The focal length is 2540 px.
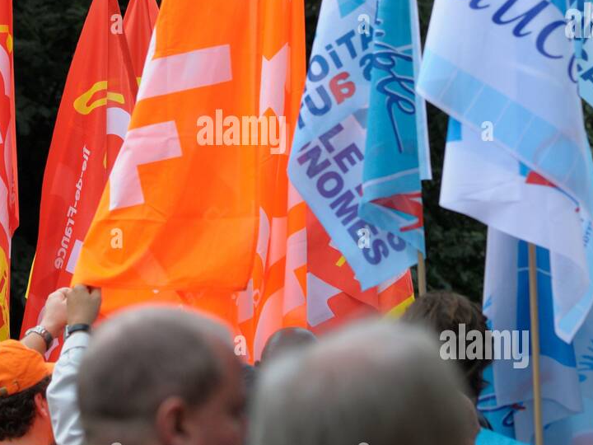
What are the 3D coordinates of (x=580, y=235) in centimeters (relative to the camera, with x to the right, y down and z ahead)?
(98, 4, 878)

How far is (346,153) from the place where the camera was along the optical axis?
37.7 ft

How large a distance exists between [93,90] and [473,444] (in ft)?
29.0

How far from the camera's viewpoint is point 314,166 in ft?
37.3

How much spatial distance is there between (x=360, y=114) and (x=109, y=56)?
393 centimetres

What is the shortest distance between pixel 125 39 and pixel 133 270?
18.9 feet

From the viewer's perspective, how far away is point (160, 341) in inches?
178

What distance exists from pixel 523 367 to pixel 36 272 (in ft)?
14.8

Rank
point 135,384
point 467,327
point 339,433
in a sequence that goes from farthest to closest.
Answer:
point 467,327 > point 135,384 > point 339,433

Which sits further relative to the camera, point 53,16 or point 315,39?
point 53,16

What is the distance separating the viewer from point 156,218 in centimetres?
1004

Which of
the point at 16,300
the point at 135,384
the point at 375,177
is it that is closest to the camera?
the point at 135,384

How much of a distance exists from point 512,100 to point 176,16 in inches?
86.3

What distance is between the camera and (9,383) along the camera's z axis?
810 cm

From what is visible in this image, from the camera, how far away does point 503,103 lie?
892 centimetres

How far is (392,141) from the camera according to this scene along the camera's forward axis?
35.6ft

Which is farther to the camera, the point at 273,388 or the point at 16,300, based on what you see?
the point at 16,300

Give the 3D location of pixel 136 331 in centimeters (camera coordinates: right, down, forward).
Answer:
(-29, 20, 457)

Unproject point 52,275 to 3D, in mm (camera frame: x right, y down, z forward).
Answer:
(-1336, 291, 13874)

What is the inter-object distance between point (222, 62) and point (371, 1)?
5.96 feet

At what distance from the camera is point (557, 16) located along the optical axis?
30.0ft

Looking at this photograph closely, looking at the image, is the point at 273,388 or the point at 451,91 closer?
the point at 273,388

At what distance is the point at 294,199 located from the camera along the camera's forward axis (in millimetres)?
12034
